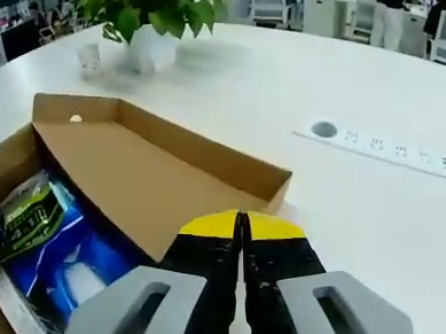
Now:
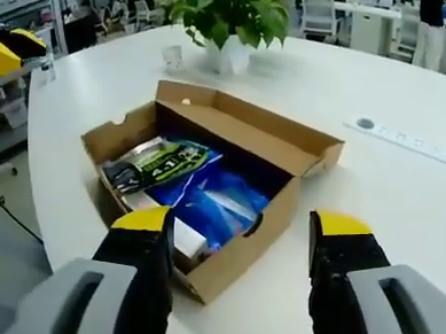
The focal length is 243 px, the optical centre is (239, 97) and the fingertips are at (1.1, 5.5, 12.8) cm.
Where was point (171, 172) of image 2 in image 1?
[27, 239]
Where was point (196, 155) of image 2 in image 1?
[54, 214]
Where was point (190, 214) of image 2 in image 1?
[48, 303]
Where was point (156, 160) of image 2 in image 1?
[23, 212]
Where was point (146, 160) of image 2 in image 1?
[16, 210]
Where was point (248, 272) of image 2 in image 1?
out of view
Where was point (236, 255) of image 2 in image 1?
out of view
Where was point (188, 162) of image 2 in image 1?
[46, 224]
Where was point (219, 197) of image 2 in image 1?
[85, 280]
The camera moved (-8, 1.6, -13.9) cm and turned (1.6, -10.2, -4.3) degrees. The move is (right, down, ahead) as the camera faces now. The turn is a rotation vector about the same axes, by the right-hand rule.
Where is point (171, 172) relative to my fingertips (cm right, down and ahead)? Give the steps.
Match in image 1: (27, 239)
Lens distortion: too large to triangulate
Depth ≈ 28.6 cm
Right of the camera ≈ -8.5 cm
Down from the camera ≈ 9.4 cm
Offset = (right, down, depth) - fingertips = (-8.5, 9.4, 28.6) - (1.1, 5.5, 12.8) = (-9.6, 3.9, 15.8) cm
Would closing now pinch that exact spot? no
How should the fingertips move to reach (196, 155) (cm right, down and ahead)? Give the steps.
Match in image 1: (54, 214)
Lens distortion: too large to triangulate
Depth ≈ 30.9 cm
Right of the camera ≈ -5.6 cm
Down from the camera ≈ 7.6 cm
Offset = (right, down, depth) - fingertips = (-5.6, 7.6, 30.9) - (1.1, 5.5, 12.8) = (-6.7, 2.1, 18.1) cm
Would closing now pinch that exact spot? no
